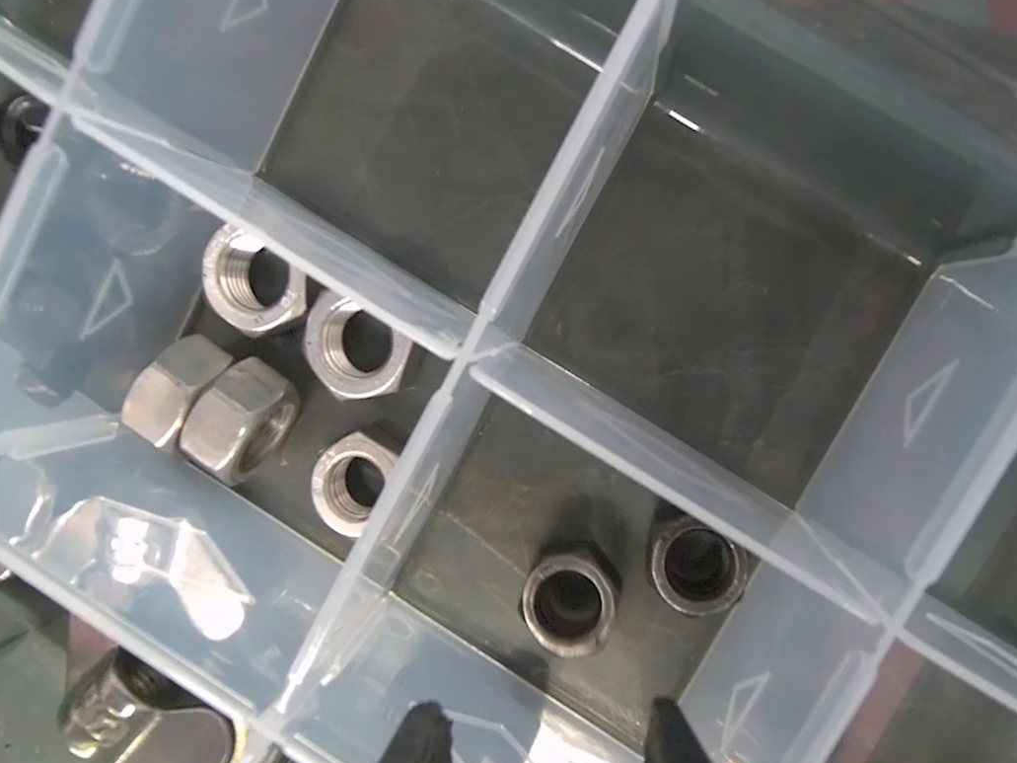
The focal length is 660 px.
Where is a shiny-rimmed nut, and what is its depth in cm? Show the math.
Position in the image: (357, 461)
Opposite edges: (325, 522), (373, 432)
Span in pixels = sqrt((373 - 325)^2 + (522 - 432)^2) = 102 px
Real span ≈ 2.2 cm
Depth = focal length * real span / span in pixels = 660 * 2.2 / 102 = 14.2 cm
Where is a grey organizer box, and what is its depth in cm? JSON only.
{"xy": [284, 630], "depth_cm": 12.8}
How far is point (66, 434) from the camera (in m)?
0.14
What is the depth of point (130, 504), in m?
0.14
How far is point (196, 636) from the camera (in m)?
0.11
